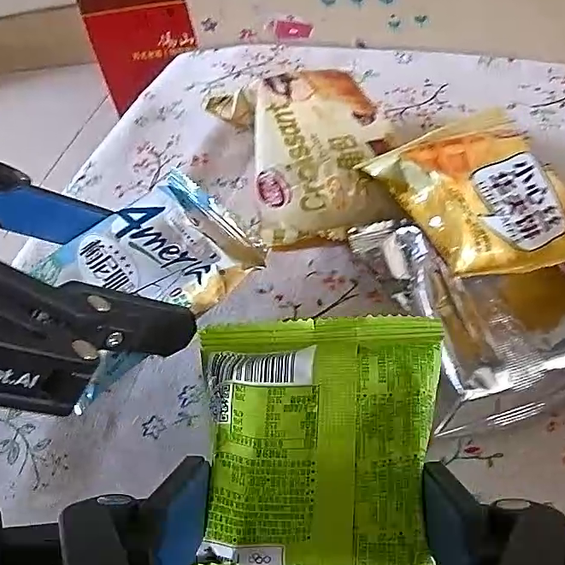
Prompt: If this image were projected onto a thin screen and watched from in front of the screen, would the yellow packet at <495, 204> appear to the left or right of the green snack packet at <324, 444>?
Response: right

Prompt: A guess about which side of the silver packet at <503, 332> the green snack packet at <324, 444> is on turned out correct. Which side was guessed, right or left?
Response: left

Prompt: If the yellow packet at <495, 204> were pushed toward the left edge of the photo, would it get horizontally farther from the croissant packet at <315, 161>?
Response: no

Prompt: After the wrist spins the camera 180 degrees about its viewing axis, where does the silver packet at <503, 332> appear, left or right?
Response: left

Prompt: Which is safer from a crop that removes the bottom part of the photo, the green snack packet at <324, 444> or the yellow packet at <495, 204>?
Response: the yellow packet

